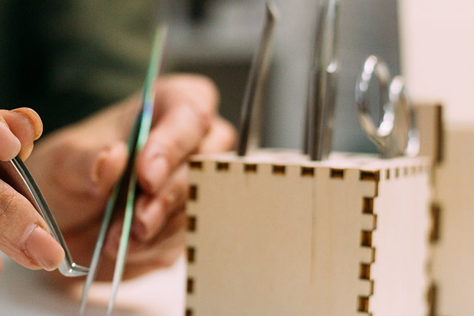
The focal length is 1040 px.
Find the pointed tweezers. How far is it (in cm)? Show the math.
Position in the image: (126, 178)
Endpoints: (81, 312), (164, 28)
Size in the image = √((164 − 81)² + (312 − 28)²) = 296 px
True size ≈ 11.9 cm
Distance = focal length × true size ÷ size in the image = 1040 × 11.9 ÷ 296 = 41.8 cm
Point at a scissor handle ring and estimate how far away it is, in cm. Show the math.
Position in the image: (384, 99)
Endpoints: (371, 56), (380, 148)
Size in the image = √((380 − 371)² + (148 − 56)²) = 92 px
True size ≈ 3.5 cm
Distance = focal length × true size ÷ size in the image = 1040 × 3.5 ÷ 92 = 39.6 cm
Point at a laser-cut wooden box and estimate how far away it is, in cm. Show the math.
Position in the image: (307, 257)
Endpoints: (187, 255), (427, 258)
Size in the image = √((427 − 187)² + (258 − 255)²) = 240 px
True size ≈ 8.3 cm
Distance = focal length × true size ÷ size in the image = 1040 × 8.3 ÷ 240 = 36.0 cm
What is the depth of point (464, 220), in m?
0.421
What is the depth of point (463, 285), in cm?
42.4
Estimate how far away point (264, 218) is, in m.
0.363
